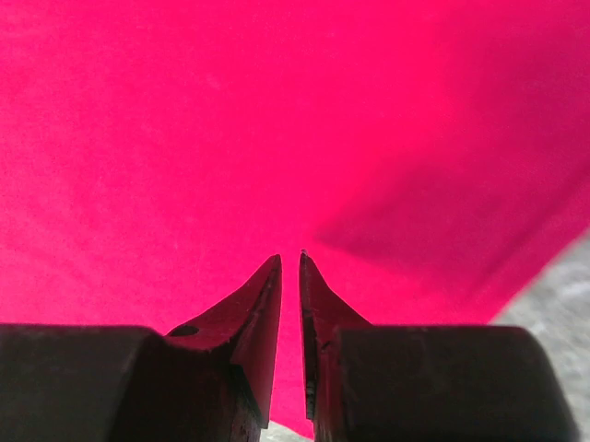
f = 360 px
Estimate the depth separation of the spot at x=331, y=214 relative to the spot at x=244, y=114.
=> The spot at x=331, y=214 is 2.3 cm farther back.
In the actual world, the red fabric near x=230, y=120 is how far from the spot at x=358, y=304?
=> Roughly 11.5 cm in a straight line.
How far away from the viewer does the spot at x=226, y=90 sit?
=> It's roughly 13.1 cm from the lens.
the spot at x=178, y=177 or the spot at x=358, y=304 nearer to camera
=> The spot at x=178, y=177.
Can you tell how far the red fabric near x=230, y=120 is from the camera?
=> Approximately 13.8 cm.
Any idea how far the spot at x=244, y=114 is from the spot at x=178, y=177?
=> roughly 4.4 cm
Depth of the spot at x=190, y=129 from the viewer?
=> 14.2 cm or so.
